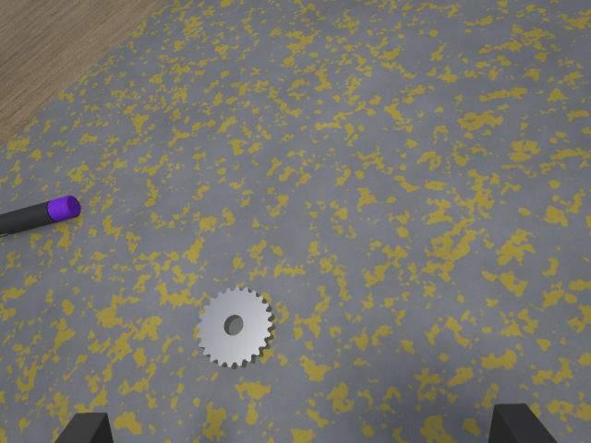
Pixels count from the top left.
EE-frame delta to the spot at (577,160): 6.1 inches right / 2.3 inches up / 5.1 inches forward
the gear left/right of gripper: left
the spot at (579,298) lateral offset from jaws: 5.3 inches right
